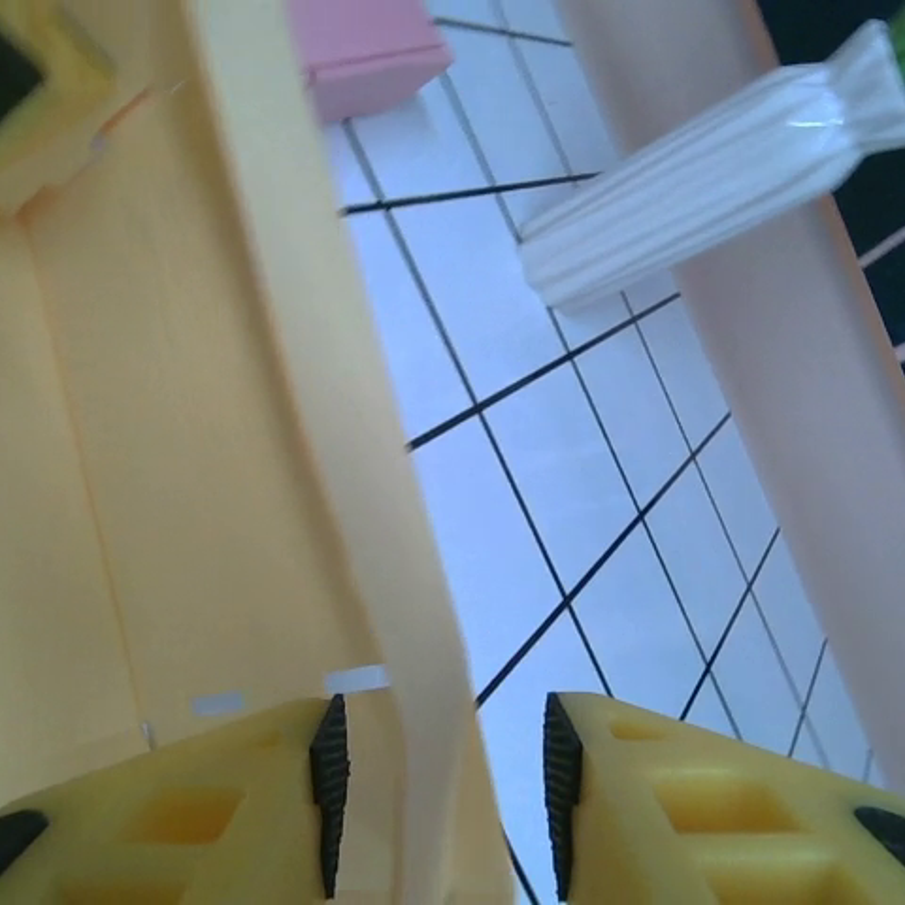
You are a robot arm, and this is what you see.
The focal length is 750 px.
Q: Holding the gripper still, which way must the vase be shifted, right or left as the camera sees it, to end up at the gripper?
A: Left
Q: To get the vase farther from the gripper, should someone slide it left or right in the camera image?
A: Right
